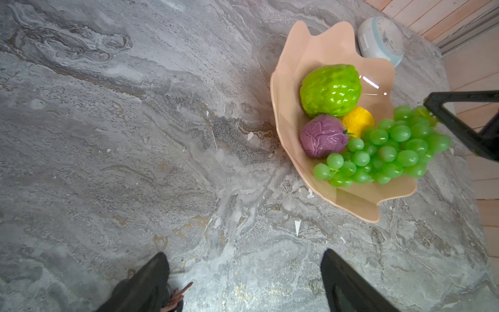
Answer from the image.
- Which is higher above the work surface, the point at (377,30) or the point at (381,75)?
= point at (381,75)
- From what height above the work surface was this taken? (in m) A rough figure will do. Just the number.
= 0.21
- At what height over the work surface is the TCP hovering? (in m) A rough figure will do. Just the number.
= 0.11
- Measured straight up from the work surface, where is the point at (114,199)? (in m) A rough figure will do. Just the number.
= 0.00
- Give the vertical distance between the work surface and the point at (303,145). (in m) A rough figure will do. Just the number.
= 0.02
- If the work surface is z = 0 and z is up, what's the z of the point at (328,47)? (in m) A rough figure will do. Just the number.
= 0.05
